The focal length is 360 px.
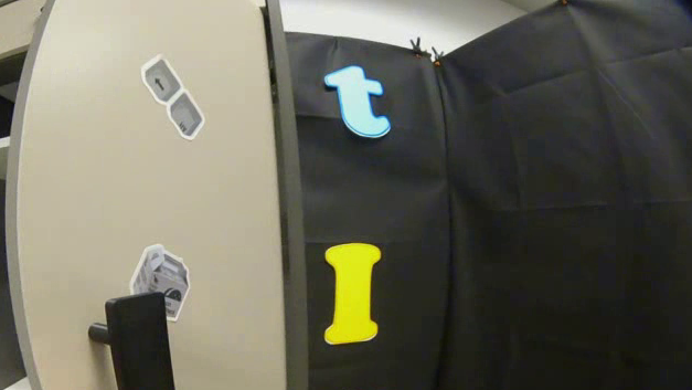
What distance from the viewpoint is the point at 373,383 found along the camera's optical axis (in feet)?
3.014

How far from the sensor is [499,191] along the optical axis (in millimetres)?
930

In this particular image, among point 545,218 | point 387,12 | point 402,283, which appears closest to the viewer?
point 545,218

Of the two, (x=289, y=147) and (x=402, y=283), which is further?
(x=402, y=283)

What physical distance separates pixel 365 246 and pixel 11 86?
0.923 meters

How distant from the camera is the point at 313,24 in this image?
1173 millimetres

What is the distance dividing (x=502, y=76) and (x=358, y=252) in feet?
2.428

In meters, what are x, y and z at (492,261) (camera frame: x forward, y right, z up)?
(0.913, 0.418, -0.186)

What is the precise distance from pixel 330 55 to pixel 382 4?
59.0 centimetres

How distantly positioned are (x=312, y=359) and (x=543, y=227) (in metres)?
0.731

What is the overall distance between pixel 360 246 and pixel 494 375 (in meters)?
0.568

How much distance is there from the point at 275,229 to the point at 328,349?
729mm

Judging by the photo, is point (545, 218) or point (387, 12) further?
point (387, 12)

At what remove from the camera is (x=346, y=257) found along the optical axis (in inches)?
37.45

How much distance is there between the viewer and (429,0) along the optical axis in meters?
1.747

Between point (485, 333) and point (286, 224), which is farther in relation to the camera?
point (485, 333)

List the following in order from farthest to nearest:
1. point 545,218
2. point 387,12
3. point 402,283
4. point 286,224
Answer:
point 387,12
point 402,283
point 545,218
point 286,224

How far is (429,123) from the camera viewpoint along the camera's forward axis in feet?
3.727

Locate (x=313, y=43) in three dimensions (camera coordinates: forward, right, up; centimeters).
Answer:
(106.9, -7.1, 56.4)

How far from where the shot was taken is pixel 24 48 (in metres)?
0.274

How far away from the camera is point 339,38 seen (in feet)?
3.659

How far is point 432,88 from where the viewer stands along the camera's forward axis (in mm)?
1179

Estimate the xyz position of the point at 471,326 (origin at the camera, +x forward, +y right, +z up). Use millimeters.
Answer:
(923, 389, -403)
